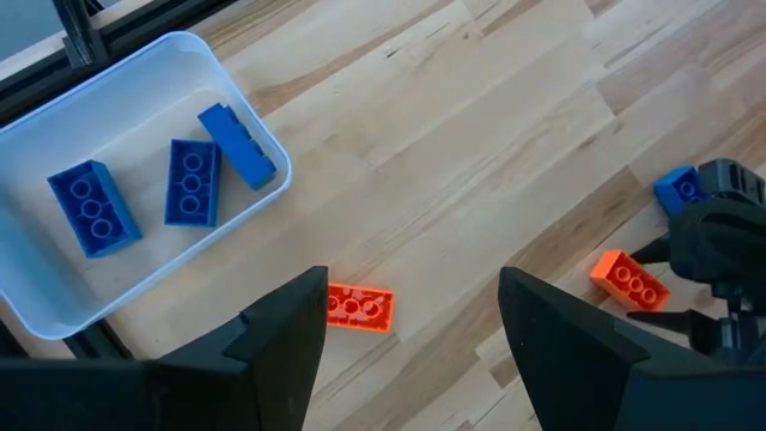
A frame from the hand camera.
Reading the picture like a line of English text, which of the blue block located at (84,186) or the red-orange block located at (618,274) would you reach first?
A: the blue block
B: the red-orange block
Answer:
A: the blue block
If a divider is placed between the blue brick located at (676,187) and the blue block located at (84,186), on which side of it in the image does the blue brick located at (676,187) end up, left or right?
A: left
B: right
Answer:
B: right
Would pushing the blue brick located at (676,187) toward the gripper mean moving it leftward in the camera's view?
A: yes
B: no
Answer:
A: yes
